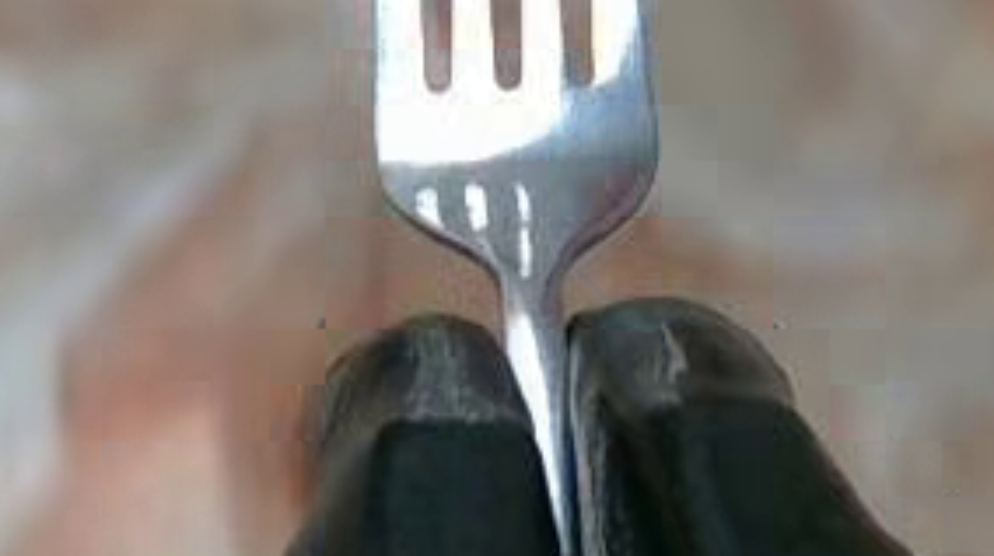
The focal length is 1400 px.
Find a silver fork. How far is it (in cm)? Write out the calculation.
Pixel: (523, 173)
Edges: (379, 162), (656, 162)
Span in the image = 656 − 379 = 277 px
Actual span ≈ 2.3 cm
Distance = focal length × actual span / span in the image = 1400 × 2.3 / 277 = 11.6 cm
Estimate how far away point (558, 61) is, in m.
0.12
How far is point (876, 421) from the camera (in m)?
0.21
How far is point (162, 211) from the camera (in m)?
0.23
